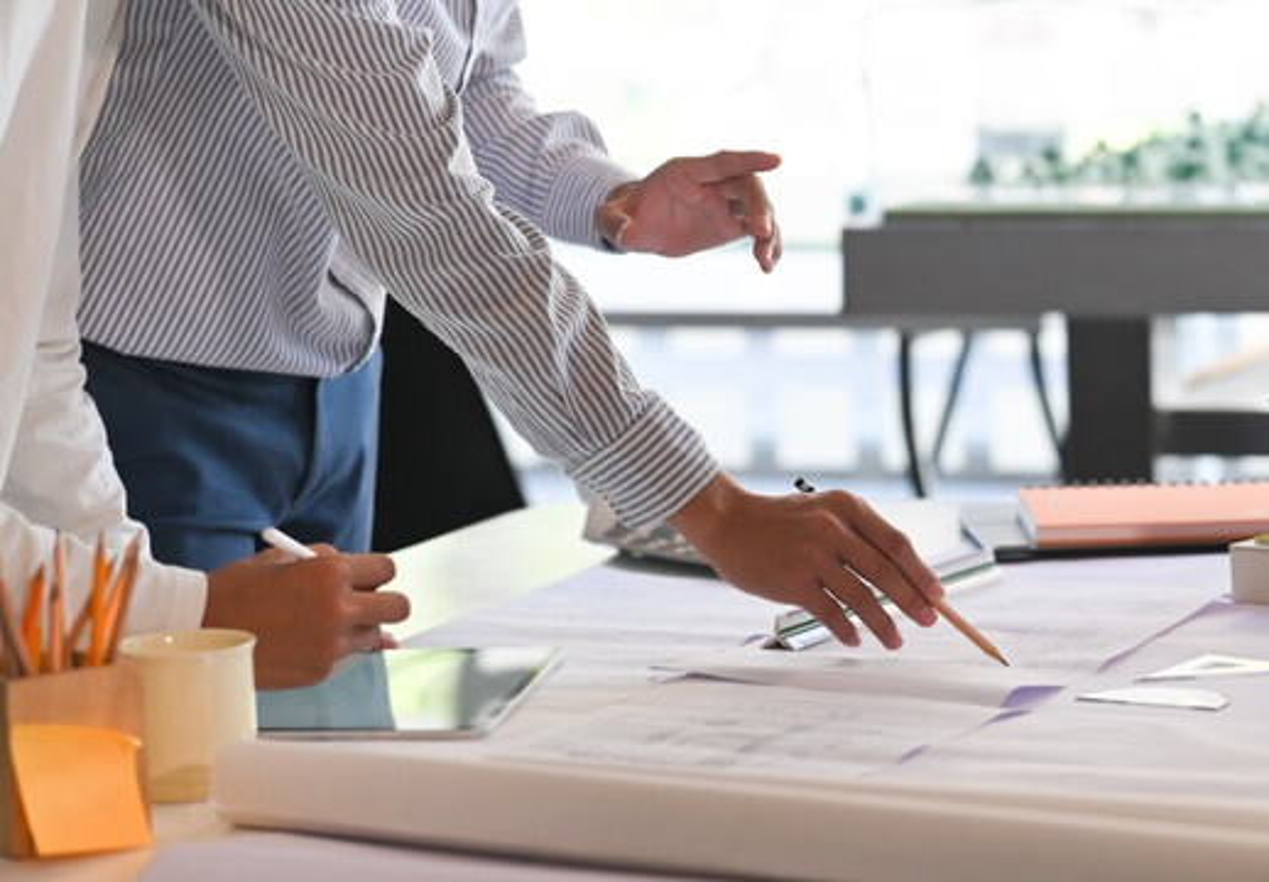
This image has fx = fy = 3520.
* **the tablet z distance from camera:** 7.8 feet.
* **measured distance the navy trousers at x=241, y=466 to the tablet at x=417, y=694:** 2.1 feet.
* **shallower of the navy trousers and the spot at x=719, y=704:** The spot at x=719, y=704.
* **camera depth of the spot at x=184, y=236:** 9.3 feet.
